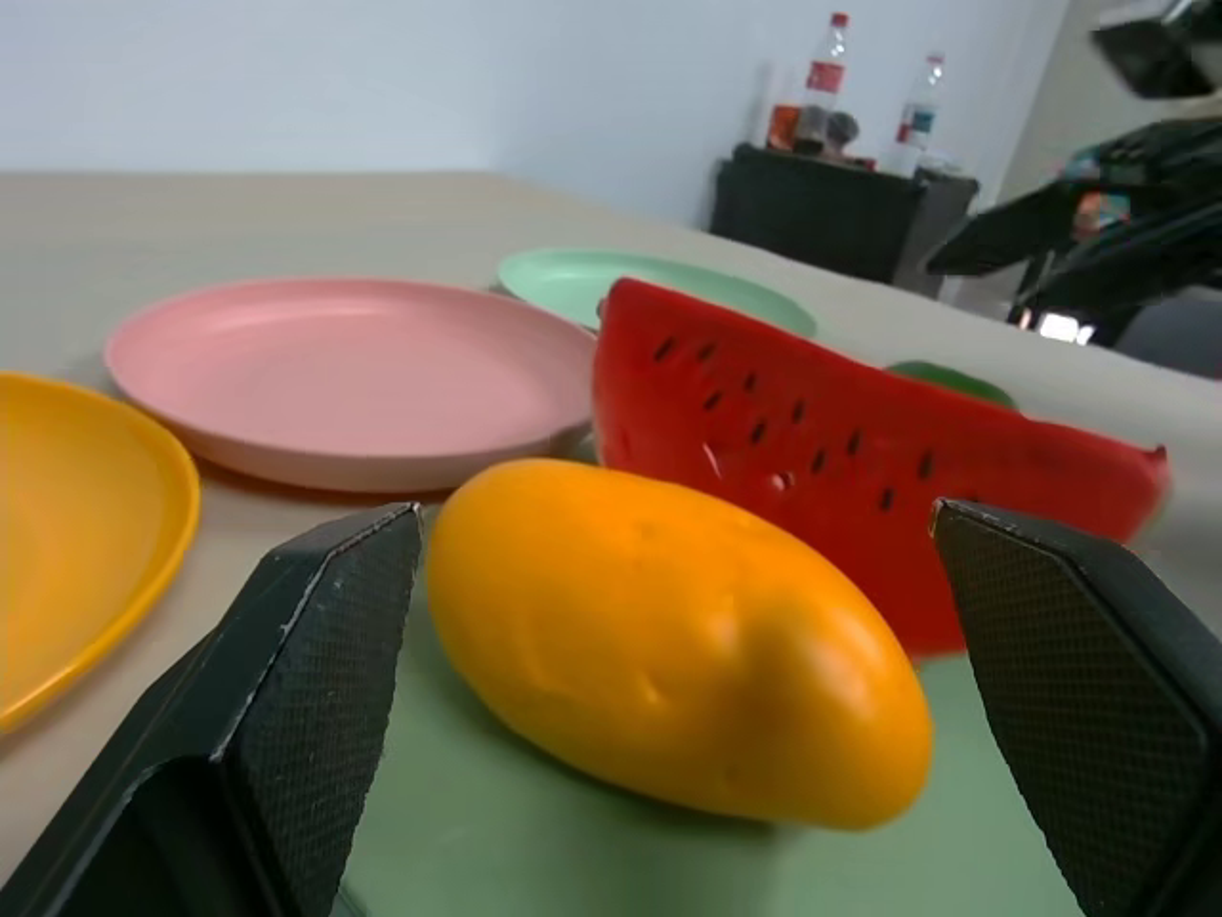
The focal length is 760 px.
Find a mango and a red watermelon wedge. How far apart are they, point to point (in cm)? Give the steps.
Mango: at (655, 635), depth: about 13.0 cm
Red watermelon wedge: at (715, 402), depth: about 20.8 cm
Difference across the image: about 5.1 cm
Depth difference = 20.8 - 13.0 = 7.8 cm
Total distance = sqrt(difference across the image^2 + depth difference^2) = sqrt(5.1^2 + 7.8^2) = 9.3 cm
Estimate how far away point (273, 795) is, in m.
0.061
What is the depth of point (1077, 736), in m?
0.071
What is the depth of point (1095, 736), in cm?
6.9
